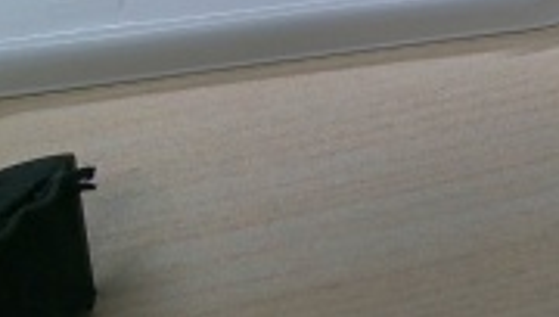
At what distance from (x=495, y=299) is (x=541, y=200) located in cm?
1.8

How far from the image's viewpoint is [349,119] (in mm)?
112

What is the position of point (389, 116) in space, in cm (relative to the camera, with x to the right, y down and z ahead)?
(1.9, -0.7, 11.2)

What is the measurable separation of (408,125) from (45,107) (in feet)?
0.203

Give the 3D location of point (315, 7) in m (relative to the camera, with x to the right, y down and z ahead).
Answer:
(0.006, -0.025, 0.110)

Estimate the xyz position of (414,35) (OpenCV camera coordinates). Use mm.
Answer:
(23, -21, 114)

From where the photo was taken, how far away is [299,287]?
10.1 cm

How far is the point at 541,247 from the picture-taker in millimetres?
100

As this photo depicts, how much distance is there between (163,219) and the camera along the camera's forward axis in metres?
0.108

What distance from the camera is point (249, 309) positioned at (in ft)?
0.330

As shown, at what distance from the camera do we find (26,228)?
3.02 inches

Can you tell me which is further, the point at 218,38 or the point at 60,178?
the point at 218,38

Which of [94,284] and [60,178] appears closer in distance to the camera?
[60,178]

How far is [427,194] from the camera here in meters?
0.105

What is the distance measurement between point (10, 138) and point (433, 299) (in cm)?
7.4

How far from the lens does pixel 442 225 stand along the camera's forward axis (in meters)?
0.103

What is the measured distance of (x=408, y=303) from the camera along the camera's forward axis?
3.87 inches

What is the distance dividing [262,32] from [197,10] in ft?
0.037

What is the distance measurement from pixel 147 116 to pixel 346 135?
1.33 inches

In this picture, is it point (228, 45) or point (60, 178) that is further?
point (228, 45)

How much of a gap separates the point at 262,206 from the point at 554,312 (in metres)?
0.047
